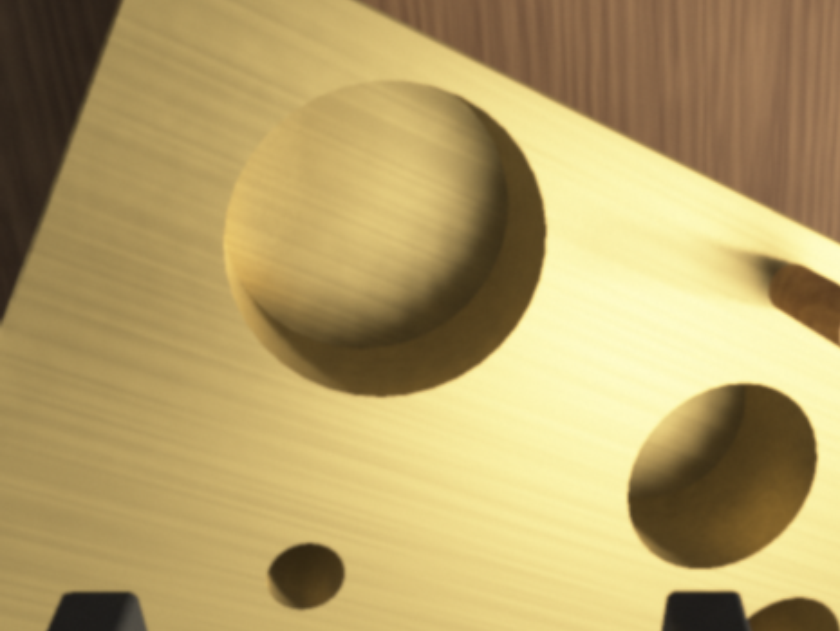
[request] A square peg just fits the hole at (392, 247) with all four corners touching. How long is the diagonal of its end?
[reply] 4.9 cm.
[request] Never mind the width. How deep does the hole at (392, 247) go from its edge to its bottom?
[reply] 2.2 cm.
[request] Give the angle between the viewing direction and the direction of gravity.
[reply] 22°.
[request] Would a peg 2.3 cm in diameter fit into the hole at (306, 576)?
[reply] No.
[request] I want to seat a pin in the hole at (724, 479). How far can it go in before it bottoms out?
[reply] 2.8 cm.
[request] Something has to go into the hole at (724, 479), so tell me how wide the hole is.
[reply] 3.8 cm.
